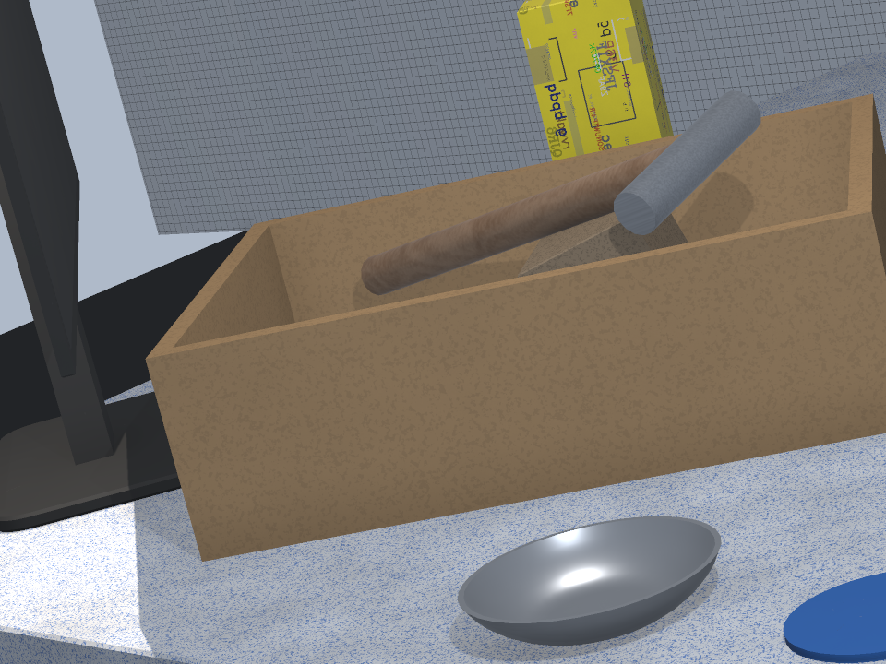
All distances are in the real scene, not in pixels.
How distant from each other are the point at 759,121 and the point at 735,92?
2.1 cm

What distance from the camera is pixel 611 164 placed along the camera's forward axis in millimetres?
1867

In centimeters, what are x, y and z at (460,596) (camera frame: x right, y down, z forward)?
(0.9, 12.5, 142.6)

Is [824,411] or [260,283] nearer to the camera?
[824,411]

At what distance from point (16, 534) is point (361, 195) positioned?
5.040m

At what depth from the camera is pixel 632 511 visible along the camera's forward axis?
5.150 ft

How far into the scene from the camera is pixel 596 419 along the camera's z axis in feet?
5.290

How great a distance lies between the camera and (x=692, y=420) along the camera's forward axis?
160.5 centimetres

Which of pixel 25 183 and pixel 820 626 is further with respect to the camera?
pixel 25 183

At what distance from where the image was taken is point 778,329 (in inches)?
62.38

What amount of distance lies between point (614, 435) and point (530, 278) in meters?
0.096

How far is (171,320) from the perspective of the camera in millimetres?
6401

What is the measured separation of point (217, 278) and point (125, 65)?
5479 millimetres

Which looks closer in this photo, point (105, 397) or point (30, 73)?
point (30, 73)

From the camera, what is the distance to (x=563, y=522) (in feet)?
5.184

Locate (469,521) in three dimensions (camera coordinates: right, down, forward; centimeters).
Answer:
(1.4, 10.2, 162.0)

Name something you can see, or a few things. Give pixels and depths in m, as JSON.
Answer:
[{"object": "monitor", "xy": [46, 212], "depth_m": 1.710}]

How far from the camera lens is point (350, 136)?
6789 mm
